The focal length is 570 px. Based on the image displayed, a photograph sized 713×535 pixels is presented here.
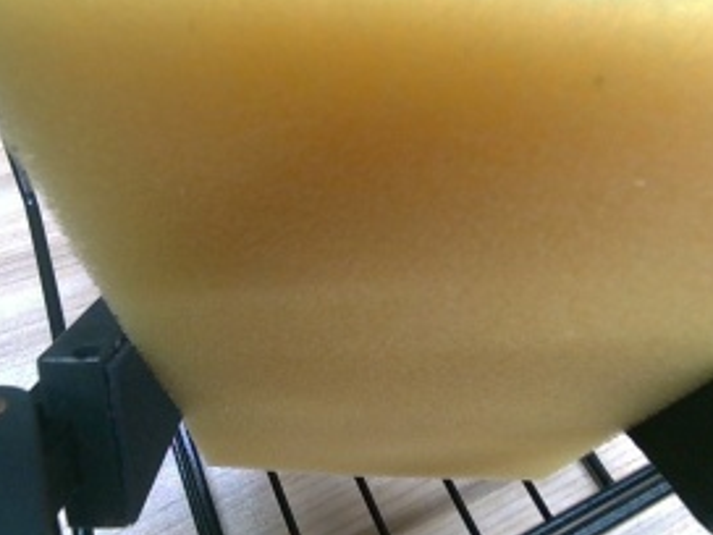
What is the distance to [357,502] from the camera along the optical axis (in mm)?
159

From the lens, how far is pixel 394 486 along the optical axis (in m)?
0.16

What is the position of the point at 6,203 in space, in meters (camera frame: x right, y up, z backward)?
(-0.125, 0.023, -0.198)

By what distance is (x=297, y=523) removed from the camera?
0.15 metres

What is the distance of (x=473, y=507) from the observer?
162 millimetres

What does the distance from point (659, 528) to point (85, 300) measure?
186 mm

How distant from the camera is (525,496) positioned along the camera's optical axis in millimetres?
165

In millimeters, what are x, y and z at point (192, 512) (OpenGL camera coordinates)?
(-44, -66, -153)

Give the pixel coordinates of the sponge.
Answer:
(465,192)

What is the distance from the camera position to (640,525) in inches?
6.47

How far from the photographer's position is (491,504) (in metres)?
0.16

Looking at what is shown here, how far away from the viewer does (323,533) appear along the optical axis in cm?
15.4
